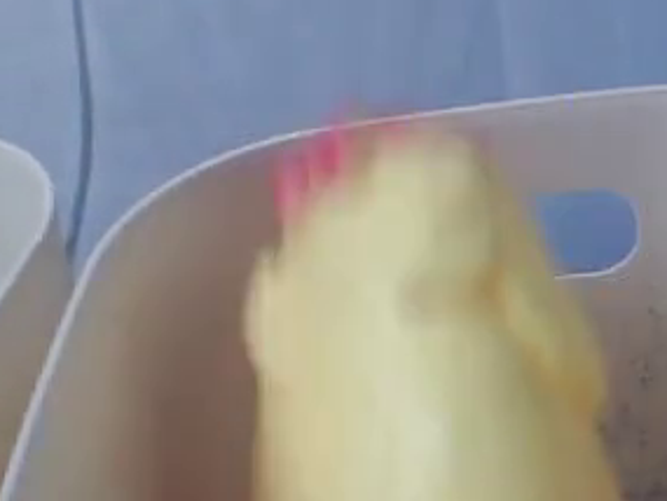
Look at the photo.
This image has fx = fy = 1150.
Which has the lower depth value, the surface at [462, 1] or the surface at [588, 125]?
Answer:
The surface at [588, 125].
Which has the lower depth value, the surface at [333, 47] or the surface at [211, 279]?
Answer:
The surface at [211, 279].
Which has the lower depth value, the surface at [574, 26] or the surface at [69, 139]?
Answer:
The surface at [574, 26].
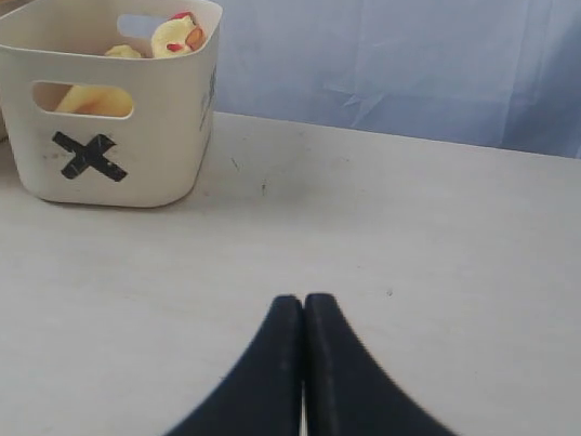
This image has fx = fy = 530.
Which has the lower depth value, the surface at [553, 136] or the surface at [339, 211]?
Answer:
The surface at [339, 211].
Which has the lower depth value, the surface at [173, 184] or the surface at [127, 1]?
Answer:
The surface at [173, 184].
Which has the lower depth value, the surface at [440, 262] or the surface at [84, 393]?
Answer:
The surface at [84, 393].
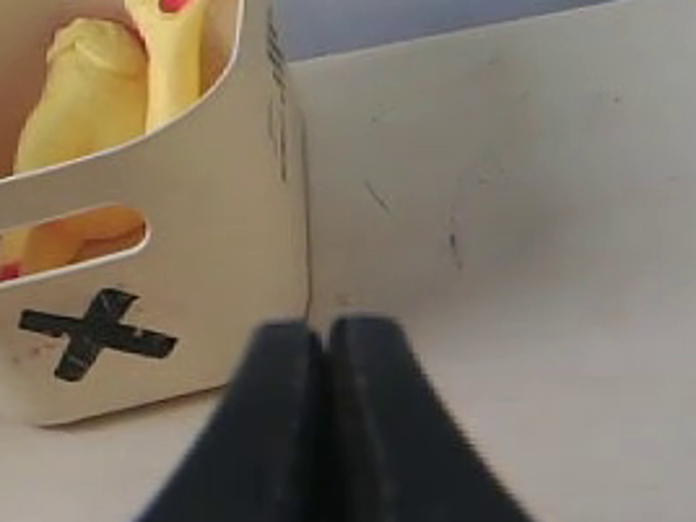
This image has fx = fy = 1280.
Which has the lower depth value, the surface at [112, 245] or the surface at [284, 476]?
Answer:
The surface at [284, 476].
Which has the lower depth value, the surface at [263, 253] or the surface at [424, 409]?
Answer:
The surface at [424, 409].
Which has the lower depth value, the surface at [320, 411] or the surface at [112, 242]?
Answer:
The surface at [320, 411].
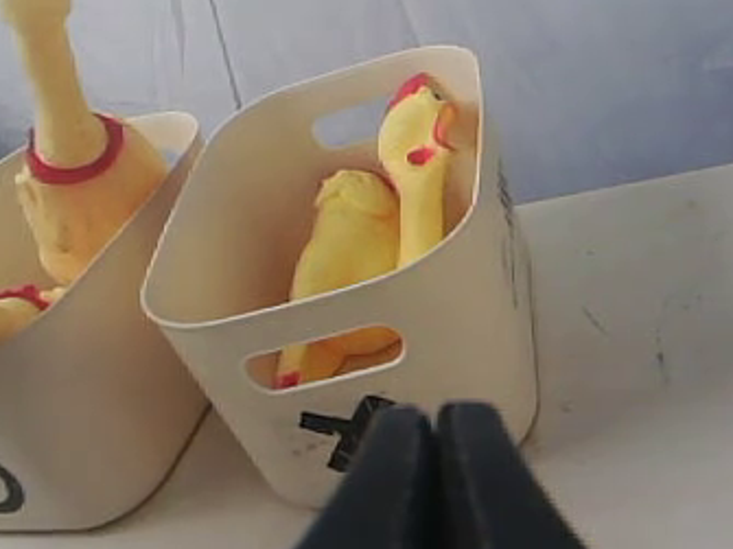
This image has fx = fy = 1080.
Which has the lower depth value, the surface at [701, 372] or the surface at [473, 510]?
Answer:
The surface at [473, 510].
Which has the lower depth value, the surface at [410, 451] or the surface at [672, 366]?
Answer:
The surface at [410, 451].
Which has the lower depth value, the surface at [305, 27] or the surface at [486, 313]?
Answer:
The surface at [486, 313].
